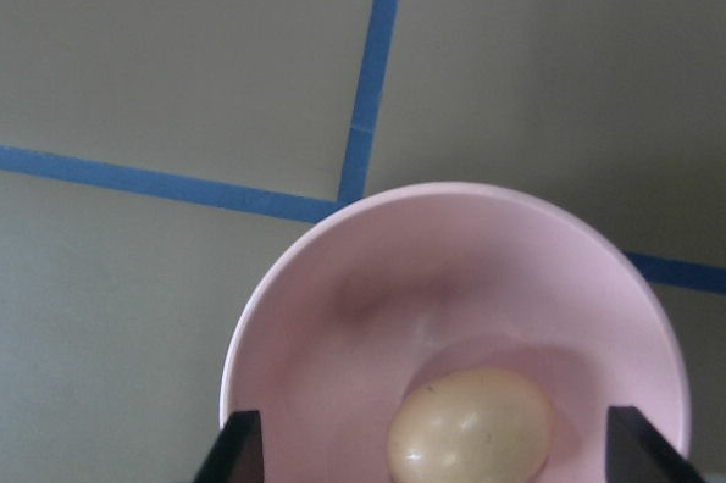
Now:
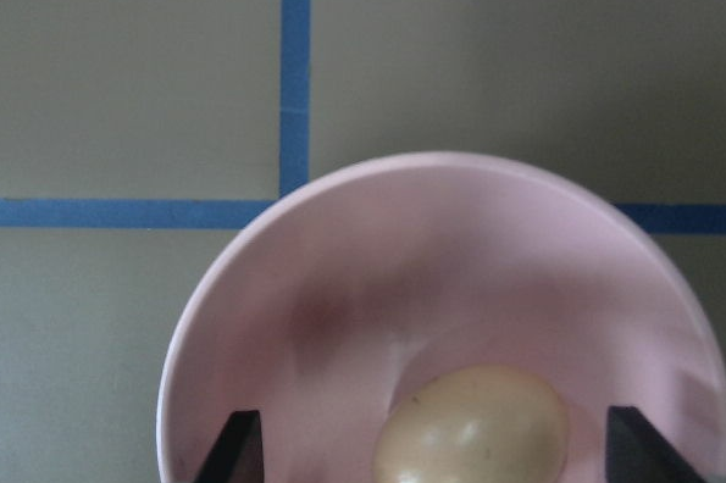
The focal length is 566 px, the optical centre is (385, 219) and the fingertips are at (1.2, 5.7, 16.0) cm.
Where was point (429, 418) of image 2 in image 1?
[440, 404]
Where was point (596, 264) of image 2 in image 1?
[599, 296]
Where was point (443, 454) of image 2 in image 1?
[449, 435]
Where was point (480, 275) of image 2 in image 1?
[498, 292]
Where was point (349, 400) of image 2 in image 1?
[373, 379]
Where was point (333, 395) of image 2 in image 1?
[360, 372]
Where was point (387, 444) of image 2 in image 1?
[401, 422]
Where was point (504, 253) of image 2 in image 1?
[522, 277]
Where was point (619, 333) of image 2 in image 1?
[607, 358]
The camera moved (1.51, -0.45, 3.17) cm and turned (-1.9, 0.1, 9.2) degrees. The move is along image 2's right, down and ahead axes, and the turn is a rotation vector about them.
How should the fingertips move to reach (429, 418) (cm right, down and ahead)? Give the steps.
Match in image 1: (440, 404)
Lens distortion: small
Without the rotation = (440, 404) rotated by (1.9, -0.1, -9.2) degrees = (466, 373)
Shift in y = 373 - 418 = -45 px
Pixels from centre = 373 - 219 = 154 px
Depth = (focal length * move down - pixels from centre * move ahead) / shift = (566 * (-0.45) - 154 * 3.17) / (-45) = (-254.7 - 488.18) / (-45) = -742.88 / (-45) = 16.5 cm
Right of the camera = (x - centre x) * depth / focal length = (429 - 385) * 16.5 / 566 = 1.3 cm
Down from the camera = (y - centre y) * depth / focal length = (418 - 219) * 16.5 / 566 = 5.8 cm
From the fingertips = (right, down, depth) - fingertips = (1.3, 5.8, 16.5) - (1.2, 5.7, 16.0) = (0.1, 0.1, 0.5) cm
Between the fingers? yes
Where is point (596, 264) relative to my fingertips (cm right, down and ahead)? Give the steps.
Match in image 1: (599, 296)
Lens distortion: small
Without the rotation = (599, 296) rotated by (1.9, -0.1, -9.2) degrees = (605, 242)
Shift in y = 242 - 264 = -22 px
Pixels from centre = 242 - 219 = 23 px
Depth = (focal length * move down - pixels from centre * move ahead) / shift = (566 * (-0.45) - 23 * 3.17) / (-22) = (-254.7 - 72.91) / (-22) = -327.61 / (-22) = 14.9 cm
Right of the camera = (x - centre x) * depth / focal length = (596 - 385) * 14.9 / 566 = 5.6 cm
Down from the camera = (y - centre y) * depth / focal length = (264 - 219) * 14.9 / 566 = 1.2 cm
From the fingertips = (right, down, depth) - fingertips = (5.6, 1.2, 14.9) - (1.2, 5.7, 16.0) = (4.4, -4.5, -1.1) cm
Between the fingers? no
